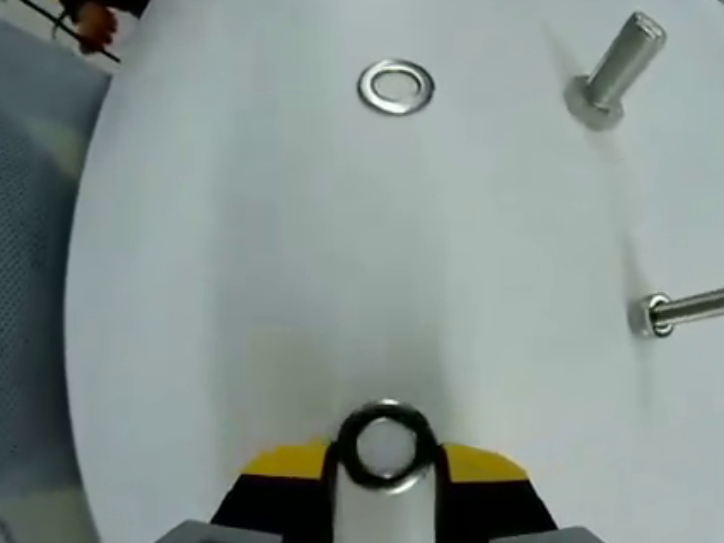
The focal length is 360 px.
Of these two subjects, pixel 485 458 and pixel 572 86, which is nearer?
pixel 485 458

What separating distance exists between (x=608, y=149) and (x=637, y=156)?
0.068 feet

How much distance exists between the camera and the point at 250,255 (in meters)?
0.137

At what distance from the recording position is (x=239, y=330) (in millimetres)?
130

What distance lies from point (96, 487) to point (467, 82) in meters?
0.266

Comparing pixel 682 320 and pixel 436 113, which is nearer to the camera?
pixel 682 320

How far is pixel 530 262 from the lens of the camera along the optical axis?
0.429ft

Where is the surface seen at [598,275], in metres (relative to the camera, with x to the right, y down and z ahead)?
(0.098, 0.001, 0.128)

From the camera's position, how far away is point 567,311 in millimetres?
125

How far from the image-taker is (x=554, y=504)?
107mm

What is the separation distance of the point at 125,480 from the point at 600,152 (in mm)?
269

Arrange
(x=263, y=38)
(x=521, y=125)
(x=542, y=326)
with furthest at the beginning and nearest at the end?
(x=263, y=38) → (x=521, y=125) → (x=542, y=326)

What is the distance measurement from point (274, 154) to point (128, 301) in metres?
0.091

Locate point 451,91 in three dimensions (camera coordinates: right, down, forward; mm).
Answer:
(41, -85, 152)

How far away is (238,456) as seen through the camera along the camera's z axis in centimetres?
11.8

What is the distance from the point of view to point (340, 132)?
0.486 feet

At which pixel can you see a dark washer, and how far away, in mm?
[385,448], 117 mm

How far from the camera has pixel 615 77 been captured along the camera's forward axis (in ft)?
0.383
